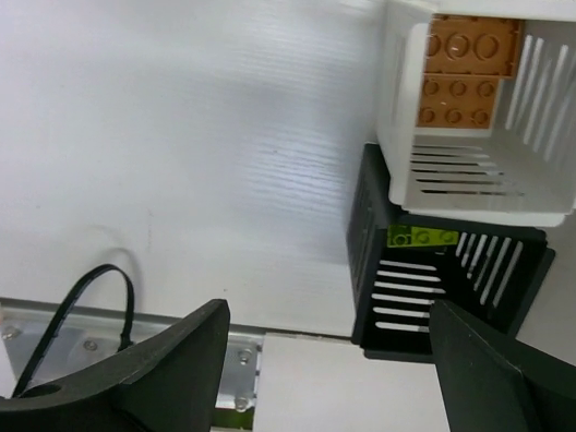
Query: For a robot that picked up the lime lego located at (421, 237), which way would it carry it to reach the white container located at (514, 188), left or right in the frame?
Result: right
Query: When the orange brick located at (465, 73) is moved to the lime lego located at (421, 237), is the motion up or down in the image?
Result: down
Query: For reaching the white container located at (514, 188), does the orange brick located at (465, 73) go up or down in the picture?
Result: down
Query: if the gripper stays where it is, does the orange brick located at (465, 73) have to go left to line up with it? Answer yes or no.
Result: yes
